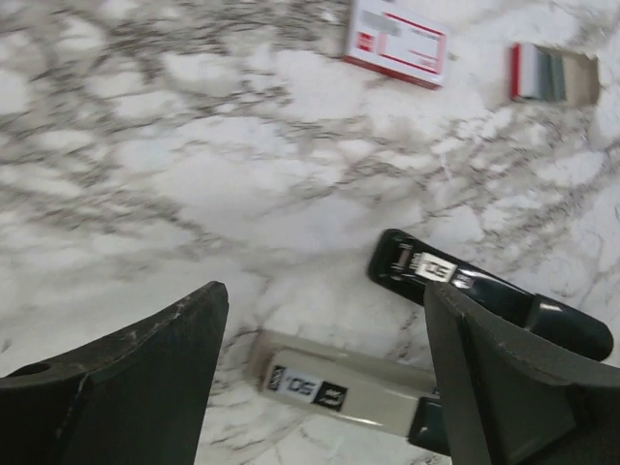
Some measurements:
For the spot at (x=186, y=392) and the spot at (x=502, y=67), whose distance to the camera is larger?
The spot at (x=502, y=67)
